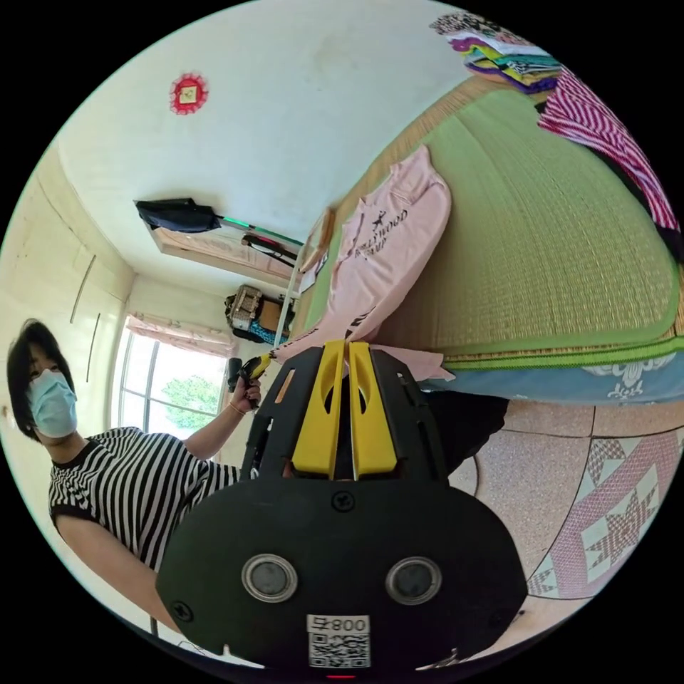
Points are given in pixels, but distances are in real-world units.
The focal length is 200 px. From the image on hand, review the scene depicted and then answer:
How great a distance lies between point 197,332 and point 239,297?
1023mm

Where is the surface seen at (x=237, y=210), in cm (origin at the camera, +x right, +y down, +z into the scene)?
(-76.3, -99.0, 112.0)

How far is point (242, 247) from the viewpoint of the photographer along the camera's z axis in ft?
5.204

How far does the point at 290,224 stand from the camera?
4.142 feet

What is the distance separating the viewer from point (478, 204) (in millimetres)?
239

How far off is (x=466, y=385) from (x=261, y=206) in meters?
1.503

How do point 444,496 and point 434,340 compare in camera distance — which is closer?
point 444,496

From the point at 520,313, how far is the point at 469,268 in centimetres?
11.1

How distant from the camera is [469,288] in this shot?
0.806 ft

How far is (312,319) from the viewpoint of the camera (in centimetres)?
92.6

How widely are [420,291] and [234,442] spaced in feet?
11.181

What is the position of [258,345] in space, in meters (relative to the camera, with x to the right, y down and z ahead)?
(-1.350, -0.038, 3.024)

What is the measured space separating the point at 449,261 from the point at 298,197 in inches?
45.72

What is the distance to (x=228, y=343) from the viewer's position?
2.758m

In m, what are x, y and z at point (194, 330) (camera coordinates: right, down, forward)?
(-2.246, -0.271, 2.524)

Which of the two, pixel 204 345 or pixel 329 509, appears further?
pixel 204 345

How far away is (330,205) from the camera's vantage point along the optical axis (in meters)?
1.055

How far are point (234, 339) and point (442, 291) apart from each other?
3.145m

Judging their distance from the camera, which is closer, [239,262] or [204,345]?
[239,262]

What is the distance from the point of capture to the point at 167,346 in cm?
242.6

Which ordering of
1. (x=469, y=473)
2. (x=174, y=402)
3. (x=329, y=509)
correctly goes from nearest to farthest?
(x=329, y=509), (x=469, y=473), (x=174, y=402)

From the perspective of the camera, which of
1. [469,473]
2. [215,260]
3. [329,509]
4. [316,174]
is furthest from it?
[215,260]

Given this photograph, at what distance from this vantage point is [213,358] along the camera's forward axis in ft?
9.050
